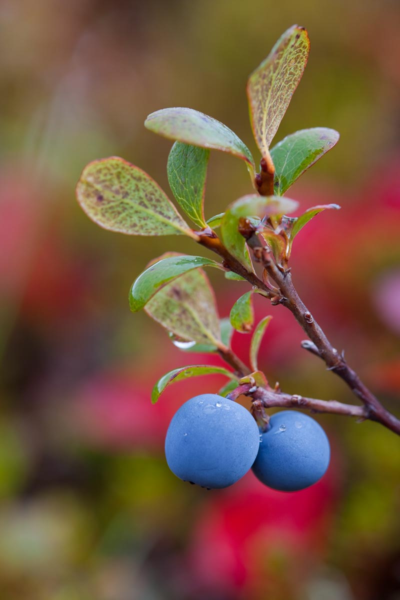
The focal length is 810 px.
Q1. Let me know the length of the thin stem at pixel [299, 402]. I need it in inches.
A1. 0.7

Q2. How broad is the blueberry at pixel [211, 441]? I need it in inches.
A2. 0.4

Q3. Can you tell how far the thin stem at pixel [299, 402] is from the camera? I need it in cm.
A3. 9.1

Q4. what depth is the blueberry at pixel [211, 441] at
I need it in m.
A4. 0.083

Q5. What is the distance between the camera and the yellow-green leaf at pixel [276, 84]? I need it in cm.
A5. 7.9

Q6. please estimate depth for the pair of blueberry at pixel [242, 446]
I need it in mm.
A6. 83

